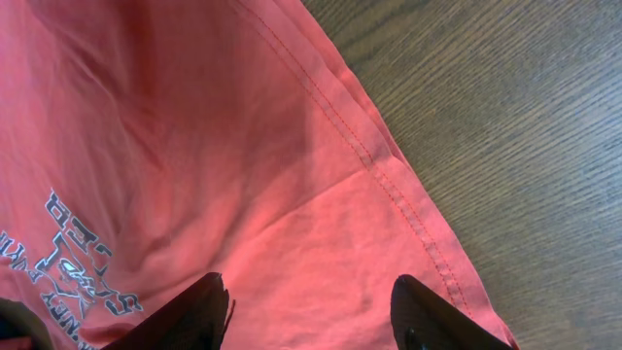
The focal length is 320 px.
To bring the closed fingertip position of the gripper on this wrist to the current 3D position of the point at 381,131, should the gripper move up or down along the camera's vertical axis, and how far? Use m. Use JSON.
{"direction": "up", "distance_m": 0.058}

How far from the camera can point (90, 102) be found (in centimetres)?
24.9

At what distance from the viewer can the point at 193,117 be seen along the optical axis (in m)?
0.214

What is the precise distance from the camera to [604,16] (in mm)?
122

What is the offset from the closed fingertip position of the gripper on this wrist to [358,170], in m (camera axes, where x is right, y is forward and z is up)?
(0.029, 0.085, 0.037)

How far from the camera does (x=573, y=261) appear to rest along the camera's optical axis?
0.156 meters

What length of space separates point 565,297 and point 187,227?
250 millimetres

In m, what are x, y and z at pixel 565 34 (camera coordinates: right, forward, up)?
(0.106, 0.129, 0.058)

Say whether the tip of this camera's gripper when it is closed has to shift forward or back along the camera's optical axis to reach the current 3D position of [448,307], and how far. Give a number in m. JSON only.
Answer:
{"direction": "back", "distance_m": 0.025}

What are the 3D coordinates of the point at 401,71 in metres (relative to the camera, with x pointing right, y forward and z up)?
(0.047, 0.159, 0.052)

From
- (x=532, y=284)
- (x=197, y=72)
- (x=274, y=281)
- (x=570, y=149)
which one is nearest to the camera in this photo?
(x=570, y=149)

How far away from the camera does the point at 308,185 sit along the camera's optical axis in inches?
7.70

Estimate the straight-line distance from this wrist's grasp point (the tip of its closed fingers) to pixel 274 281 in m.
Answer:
0.144

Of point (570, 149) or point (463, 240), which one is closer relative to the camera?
point (570, 149)

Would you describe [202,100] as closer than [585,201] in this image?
No

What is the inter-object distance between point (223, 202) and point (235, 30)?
116 mm

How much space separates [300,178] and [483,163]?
0.331 feet

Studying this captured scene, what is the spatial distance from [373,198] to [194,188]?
5.29 inches

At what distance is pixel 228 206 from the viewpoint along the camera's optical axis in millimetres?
229

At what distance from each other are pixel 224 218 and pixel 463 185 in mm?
162

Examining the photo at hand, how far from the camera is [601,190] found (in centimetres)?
14.2

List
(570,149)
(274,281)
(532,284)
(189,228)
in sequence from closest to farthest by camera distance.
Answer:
(570,149) < (532,284) < (274,281) < (189,228)

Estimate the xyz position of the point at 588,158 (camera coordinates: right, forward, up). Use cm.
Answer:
(12.5, 14.0, 0.7)

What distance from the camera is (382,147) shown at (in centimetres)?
17.1

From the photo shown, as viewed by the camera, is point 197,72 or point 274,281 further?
point 274,281

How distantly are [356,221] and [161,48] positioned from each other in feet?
0.539

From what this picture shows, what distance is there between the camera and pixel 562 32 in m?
0.129
